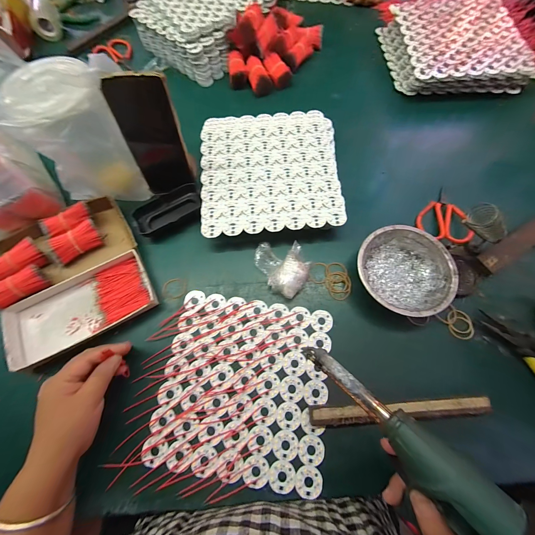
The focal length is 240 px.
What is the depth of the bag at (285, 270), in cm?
35.7
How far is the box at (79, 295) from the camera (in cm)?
36.2
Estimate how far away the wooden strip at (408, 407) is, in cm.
29.5
